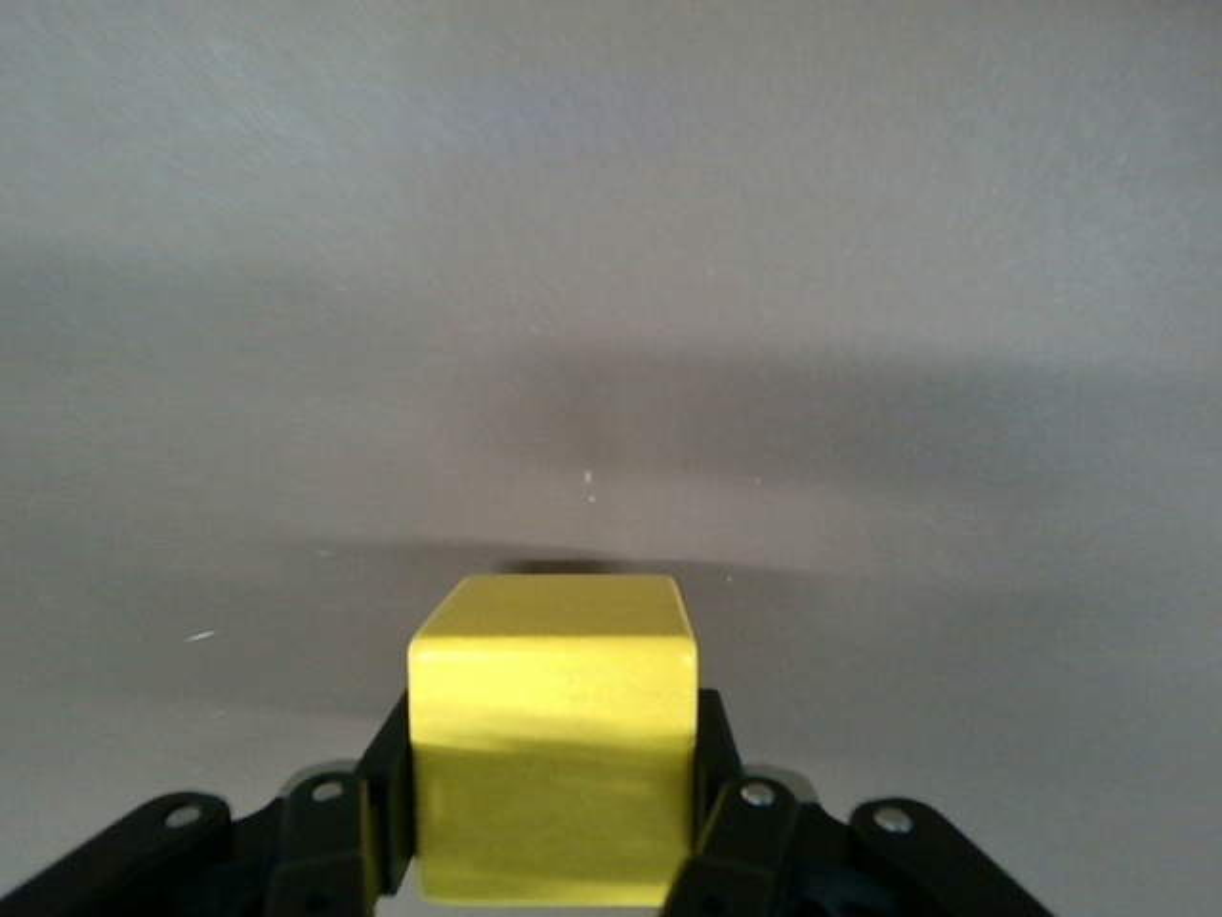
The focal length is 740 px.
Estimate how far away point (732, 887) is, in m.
0.088
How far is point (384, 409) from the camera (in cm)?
18.0
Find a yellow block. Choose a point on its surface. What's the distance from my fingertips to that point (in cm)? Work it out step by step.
Where the fingertips would meet: pixel (567, 730), depth ~ 16.4 cm
Yellow block: pixel (548, 682), depth ~ 13.3 cm
Forward = object depth - fingertip depth = 13.3 - 16.4 = -3.1 cm
Right of the fingertips ~ -0.1 cm
Down from the fingertips ~ -2.0 cm
Distance = sqrt(forward**2 + right**2 + down**2) = sqrt((-3.1)**2 + (-0.1)**2 + (-2.0)**2) = 3.7 cm
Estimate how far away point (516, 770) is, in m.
0.134
